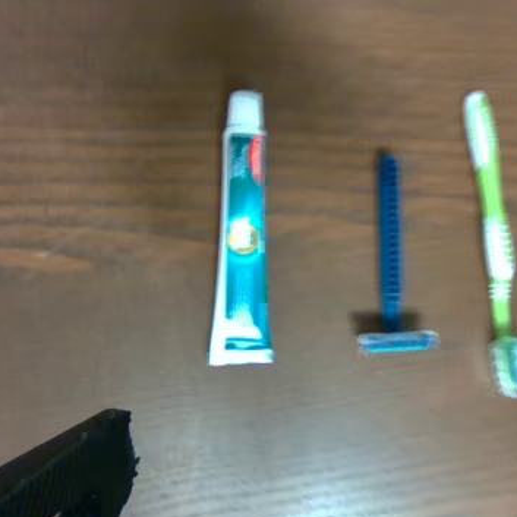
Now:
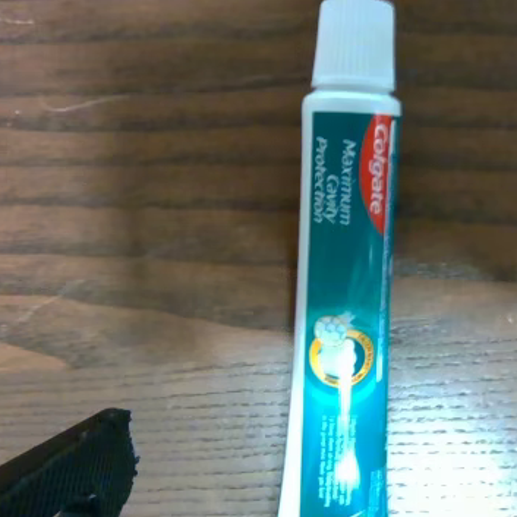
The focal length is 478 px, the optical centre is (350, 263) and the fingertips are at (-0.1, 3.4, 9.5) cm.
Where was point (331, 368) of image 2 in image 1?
[239, 244]
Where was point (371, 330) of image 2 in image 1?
[257, 227]
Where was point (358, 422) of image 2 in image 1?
[251, 273]
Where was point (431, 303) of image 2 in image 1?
[282, 226]
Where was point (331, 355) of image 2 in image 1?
[239, 238]
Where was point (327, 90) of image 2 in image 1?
[235, 125]
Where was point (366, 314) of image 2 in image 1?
[254, 218]
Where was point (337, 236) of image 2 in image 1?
[240, 183]
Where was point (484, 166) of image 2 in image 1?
[302, 164]
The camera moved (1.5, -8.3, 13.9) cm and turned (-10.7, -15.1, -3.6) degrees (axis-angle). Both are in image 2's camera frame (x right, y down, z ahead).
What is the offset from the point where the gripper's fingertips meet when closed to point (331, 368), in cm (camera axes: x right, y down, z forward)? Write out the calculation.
Same point in image 1: (239, 244)
Lens distortion: small
With the camera's turn undone = (239, 244) rotated by (10.7, 15.1, 3.6) degrees = (370, 151)
Parallax in y = 151 − 368 = -217 px
Pixels from centre = 151 − 263 = -112 px
Depth = (focal length × move down − pixels from centre × move ahead) / parallax = (478 × (-8.3) − (-112) × 13.9) / (-217) = (-3967.4 − (-1556.8)) / (-217) = -2410.6 / (-217) = 11.1 cm
Right of the camera = (x − centre x) × depth / focal length = (331 − 350) × 11.1 / 478 = -0.4 cm
Down from the camera = (y − centre y) × depth / focal length = (368 − 263) × 11.1 / 478 = 2.4 cm
Offset = (right, down, depth) − fingertips = (-0.4, 2.4, 11.1) − (-0.1, 3.4, 9.5) = (-0.3, -1.0, 1.6) cm
Would the fingertips close on that exact spot? no
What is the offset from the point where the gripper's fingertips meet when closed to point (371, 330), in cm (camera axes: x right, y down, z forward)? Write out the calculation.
Same point in image 1: (257, 227)
Lens distortion: small
With the camera's turn undone = (257, 227) rotated by (10.7, 15.1, 3.6) degrees = (389, 134)
Parallax in y = 134 − 330 = -196 px
Pixels from centre = 134 − 263 = -129 px
Depth = (focal length × move down − pixels from centre × move ahead) / parallax = (478 × (-8.3) − (-129) × 13.9) / (-196) = (-3967.4 − (-1793.1)) / (-196) = -2174.3 / (-196) = 11.1 cm
Right of the camera = (x − centre x) × depth / focal length = (371 − 350) × 11.1 / 478 = 0.5 cm
Down from the camera = (y − centre y) × depth / focal length = (330 − 263) × 11.1 / 478 = 1.6 cm
Offset = (right, down, depth) − fingertips = (0.5, 1.6, 11.1) − (-0.1, 3.4, 9.5) = (0.6, -1.8, 1.6) cm
Would the fingertips close on that exact spot? no
